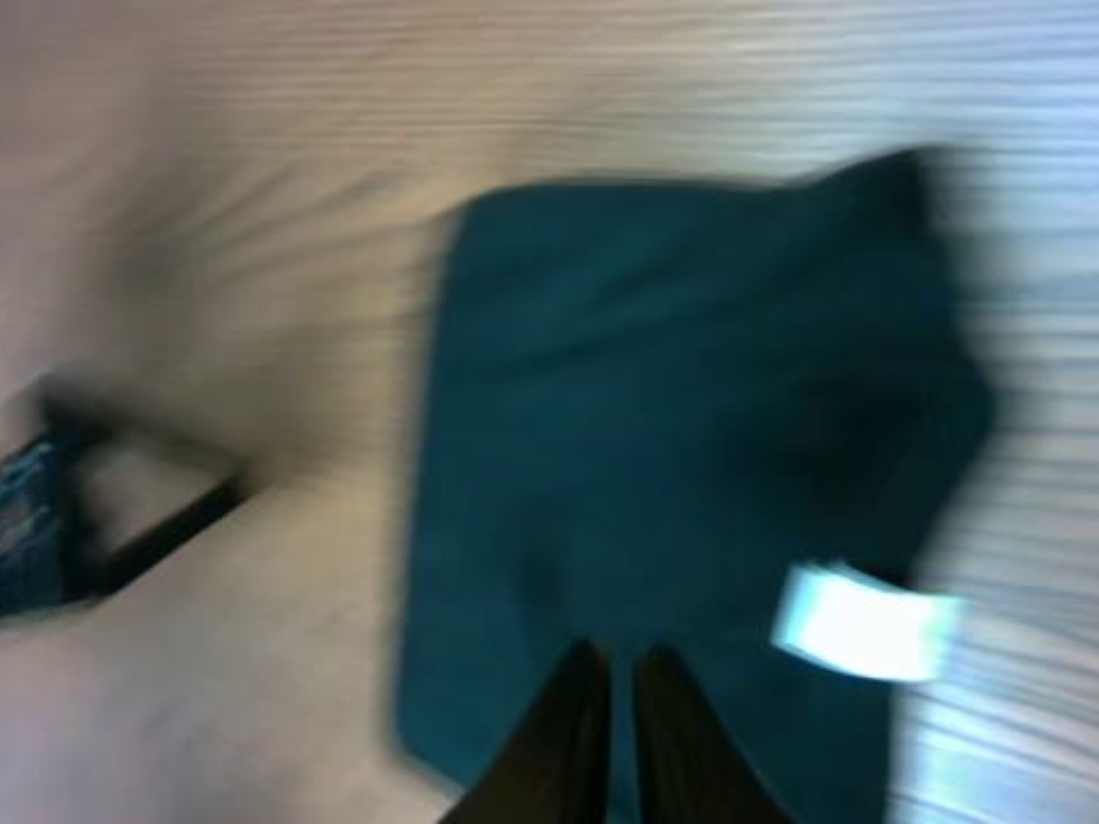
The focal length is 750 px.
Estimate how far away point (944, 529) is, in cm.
22.4
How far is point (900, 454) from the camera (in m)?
0.22
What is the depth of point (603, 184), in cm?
24.1
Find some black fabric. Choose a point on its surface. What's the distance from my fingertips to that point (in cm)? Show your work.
Where the fingertips would meet: at (616, 681), depth ~ 9.5 cm
Black fabric: at (708, 420), depth ~ 24.4 cm
Forward = object depth - fingertip depth = 24.4 - 9.5 = 14.9 cm
Right of the fingertips ~ 3.0 cm
Down from the fingertips ~ -3.1 cm
Distance = sqrt(forward**2 + right**2 + down**2) = sqrt(14.9**2 + 3.0**2 + (-3.1)**2) = 15.5 cm
